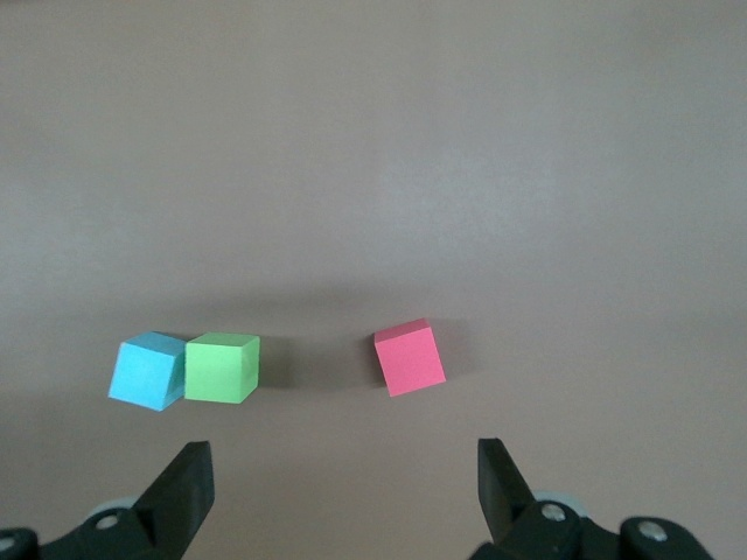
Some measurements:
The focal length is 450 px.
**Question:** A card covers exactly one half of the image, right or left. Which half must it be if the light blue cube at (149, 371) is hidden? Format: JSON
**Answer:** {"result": "left"}

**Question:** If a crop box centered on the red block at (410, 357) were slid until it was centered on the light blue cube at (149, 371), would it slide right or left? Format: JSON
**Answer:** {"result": "left"}

